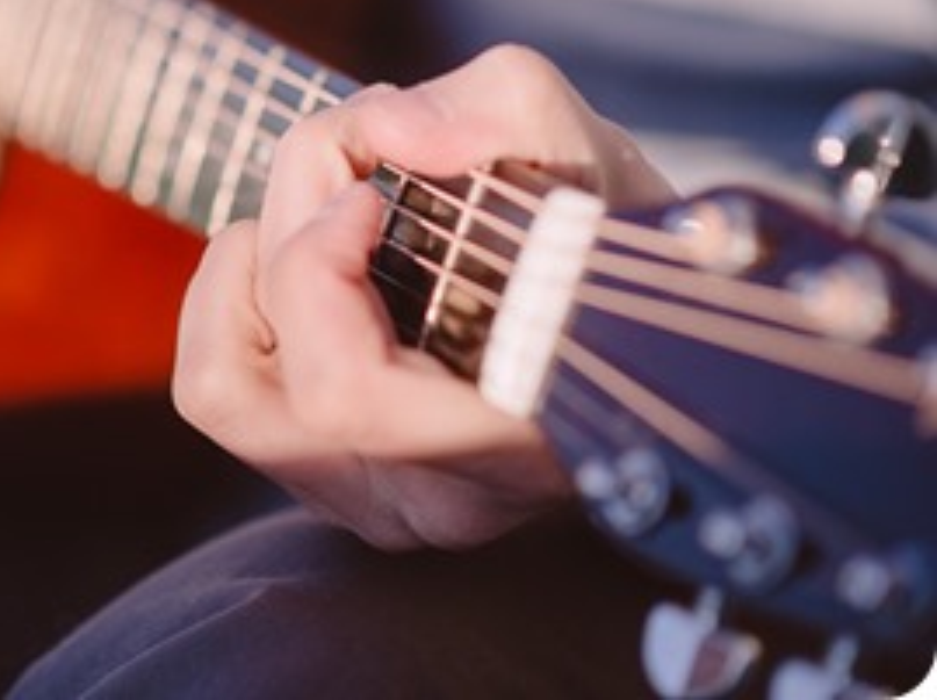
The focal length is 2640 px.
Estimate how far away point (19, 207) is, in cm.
84.5
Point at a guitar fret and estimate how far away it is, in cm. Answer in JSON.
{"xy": [203, 127], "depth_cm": 72.6}
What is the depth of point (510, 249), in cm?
59.1
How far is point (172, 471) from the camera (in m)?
0.860
